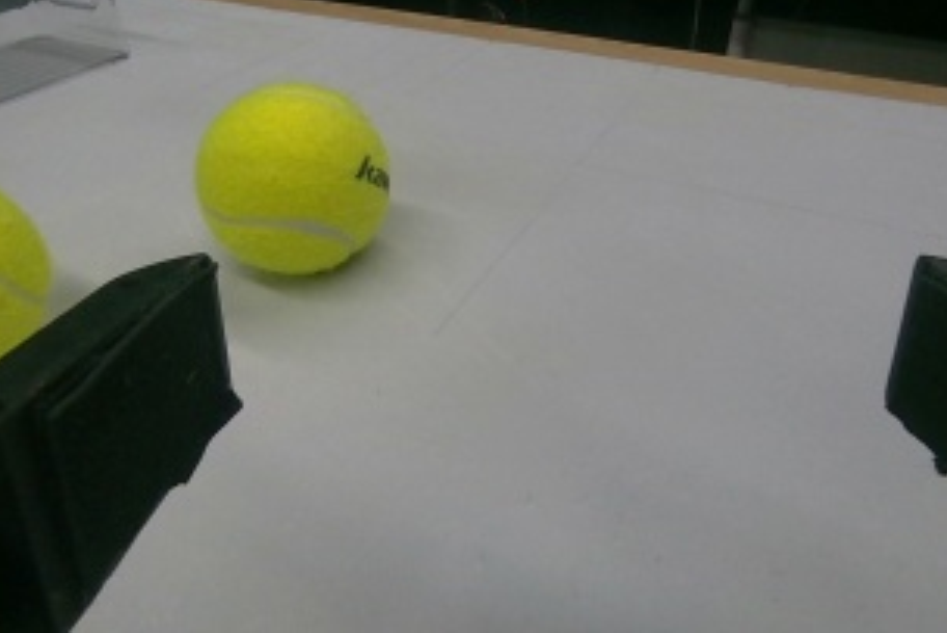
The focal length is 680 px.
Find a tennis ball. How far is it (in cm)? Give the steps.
Pixel: (294, 169)
Endpoints: (197, 177), (387, 177)
Size in the image = 387 − 197 = 190 px
Real size ≈ 6.0 cm
Distance = focal length × real size ÷ size in the image = 680 × 6.0 ÷ 190 = 21.5 cm
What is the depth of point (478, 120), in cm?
36.0
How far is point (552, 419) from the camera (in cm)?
19.2
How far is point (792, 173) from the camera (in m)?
0.312
